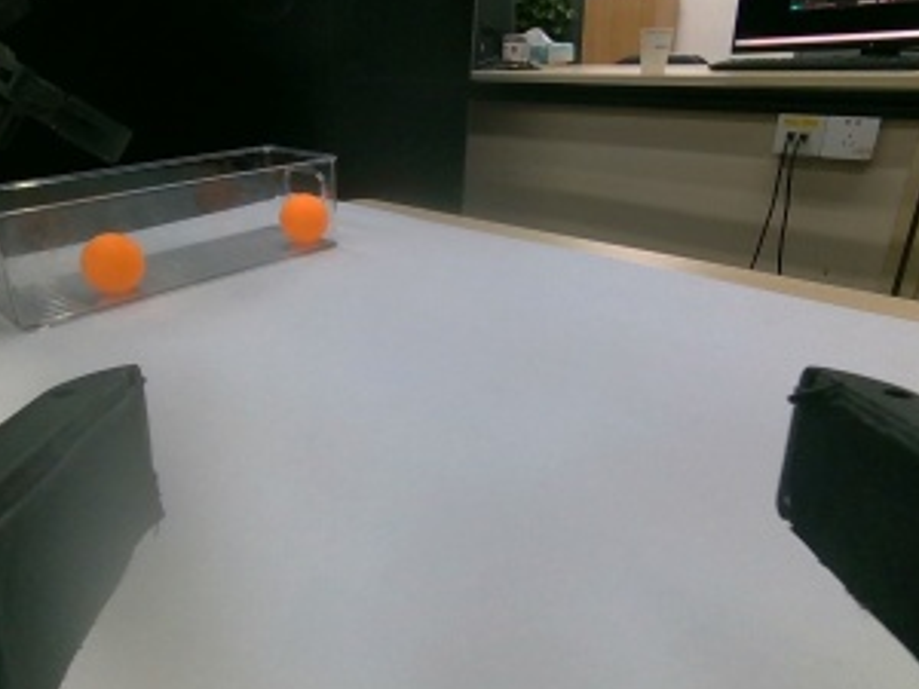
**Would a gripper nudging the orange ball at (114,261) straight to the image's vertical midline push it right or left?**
right

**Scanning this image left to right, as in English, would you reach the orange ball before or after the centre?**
before

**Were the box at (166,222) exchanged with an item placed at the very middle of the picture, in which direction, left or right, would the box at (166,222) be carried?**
right

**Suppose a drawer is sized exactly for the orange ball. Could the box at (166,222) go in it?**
no

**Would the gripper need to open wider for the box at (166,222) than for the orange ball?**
yes

